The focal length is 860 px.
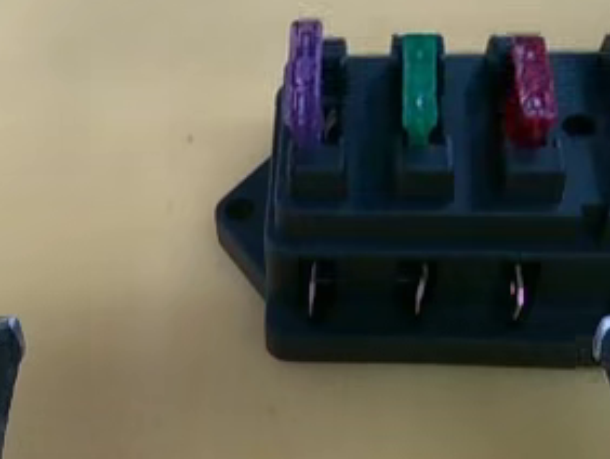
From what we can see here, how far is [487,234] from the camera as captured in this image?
0.417 ft

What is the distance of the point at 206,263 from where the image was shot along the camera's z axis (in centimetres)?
15.5

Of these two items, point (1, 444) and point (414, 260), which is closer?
point (1, 444)

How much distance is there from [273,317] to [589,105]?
0.059m

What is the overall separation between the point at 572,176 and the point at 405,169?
0.083 feet

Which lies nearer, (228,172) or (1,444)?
(1,444)

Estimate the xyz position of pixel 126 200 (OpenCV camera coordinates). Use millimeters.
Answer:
(-35, -6, 165)

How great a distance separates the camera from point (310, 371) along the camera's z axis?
0.464 ft

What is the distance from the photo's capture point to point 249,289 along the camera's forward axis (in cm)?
15.1

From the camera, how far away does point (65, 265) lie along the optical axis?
0.510 ft

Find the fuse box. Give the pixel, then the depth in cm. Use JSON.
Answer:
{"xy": [576, 269], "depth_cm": 13.0}

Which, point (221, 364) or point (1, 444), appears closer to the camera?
point (1, 444)

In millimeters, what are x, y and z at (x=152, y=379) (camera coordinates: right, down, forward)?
(-26, 25, 141)

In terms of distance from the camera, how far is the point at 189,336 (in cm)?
14.6

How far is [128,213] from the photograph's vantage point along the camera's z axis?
163mm

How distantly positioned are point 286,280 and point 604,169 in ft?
0.164

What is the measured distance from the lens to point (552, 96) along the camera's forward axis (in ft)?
0.416
